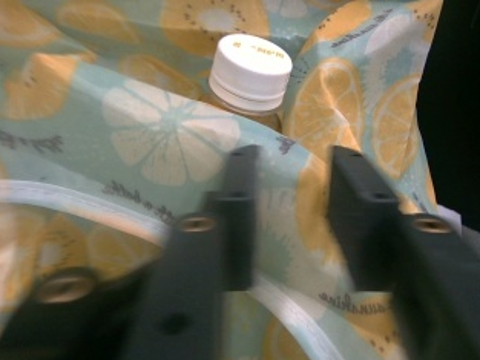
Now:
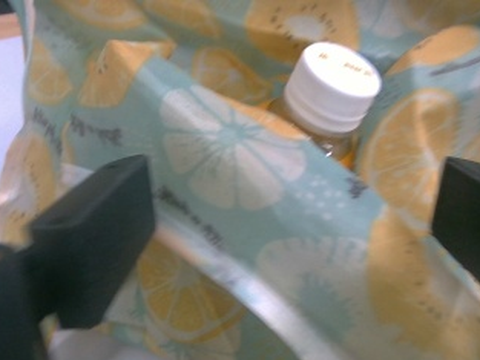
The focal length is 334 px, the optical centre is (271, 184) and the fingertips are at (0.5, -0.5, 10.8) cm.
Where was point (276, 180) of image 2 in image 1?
[216, 153]
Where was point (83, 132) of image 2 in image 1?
[14, 145]
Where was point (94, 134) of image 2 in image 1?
[28, 145]
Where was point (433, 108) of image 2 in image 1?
[335, 74]
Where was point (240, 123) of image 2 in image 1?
[176, 107]
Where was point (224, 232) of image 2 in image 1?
[176, 208]
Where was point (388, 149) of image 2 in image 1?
[306, 116]
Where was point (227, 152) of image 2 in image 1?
[172, 138]
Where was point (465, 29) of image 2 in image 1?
[359, 3]
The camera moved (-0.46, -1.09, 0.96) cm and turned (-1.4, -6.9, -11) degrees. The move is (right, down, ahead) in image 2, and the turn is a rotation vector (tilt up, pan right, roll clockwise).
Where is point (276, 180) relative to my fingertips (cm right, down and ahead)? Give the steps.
Match in image 1: (216, 153)
Lens distortion: small
Without the rotation = (216, 153) rotated by (1.4, 6.9, 11) degrees = (264, 139)
Disparity in y = 139 - 180 = -41 px
Pixels from centre = 139 - 184 = -45 px
Depth = (focal length · move down - pixels from centre · move ahead) / disparity = (334 · (-1.09) - (-45) · 0.96) / (-41) = (-364.06 - (-43.2)) / (-41) = -320.86 / (-41) = 7.8 cm
Right of the camera = (x - centre x) · depth / focal length = (276 - 271) · 7.8 / 334 = 0.1 cm
Down from the camera = (y - centre y) · depth / focal length = (180 - 184) · 7.8 / 334 = -0.1 cm
Offset = (right, down, depth) - fingertips = (0.1, -0.1, 7.8) - (0.5, -0.5, 10.8) = (-0.4, 0.4, -3.0) cm
Is that point where the fingertips would close? maybe
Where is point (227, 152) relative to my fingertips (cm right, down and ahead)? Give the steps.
Match in image 1: (172, 138)
Lens distortion: small
Without the rotation = (172, 138) rotated by (1.4, 6.9, 11) degrees = (225, 117)
Disparity in y = 117 - 152 = -35 px
Pixels from centre = 117 - 184 = -67 px
Depth = (focal length · move down - pixels from centre · move ahead) / disparity = (334 · (-1.09) - (-67) · 0.96) / (-35) = (-364.06 - (-64.32)) / (-35) = -299.74 / (-35) = 8.6 cm
Right of the camera = (x - centre x) · depth / focal length = (227 - 271) · 8.6 / 334 = -1.1 cm
Down from the camera = (y - centre y) · depth / focal length = (152 - 184) · 8.6 / 334 = -0.8 cm
Offset = (right, down, depth) - fingertips = (-1.1, -0.8, 8.6) - (0.5, -0.5, 10.8) = (-1.6, -0.3, -2.2) cm
Is that point where the fingertips would close? yes
